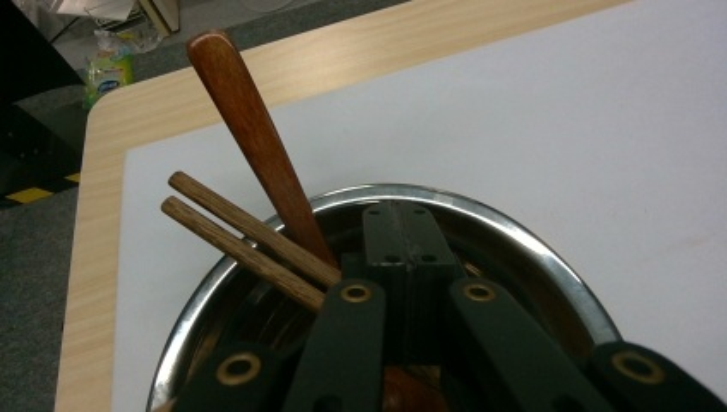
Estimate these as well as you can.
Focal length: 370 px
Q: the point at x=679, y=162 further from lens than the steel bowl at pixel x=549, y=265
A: yes
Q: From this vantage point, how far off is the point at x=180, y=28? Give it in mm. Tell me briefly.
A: Roughly 1399 millimetres.
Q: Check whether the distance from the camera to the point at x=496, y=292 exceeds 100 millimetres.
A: no
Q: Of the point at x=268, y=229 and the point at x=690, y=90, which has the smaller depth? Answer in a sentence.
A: It's the point at x=268, y=229.
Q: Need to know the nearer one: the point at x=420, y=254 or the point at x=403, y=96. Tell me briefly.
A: The point at x=420, y=254, I think.
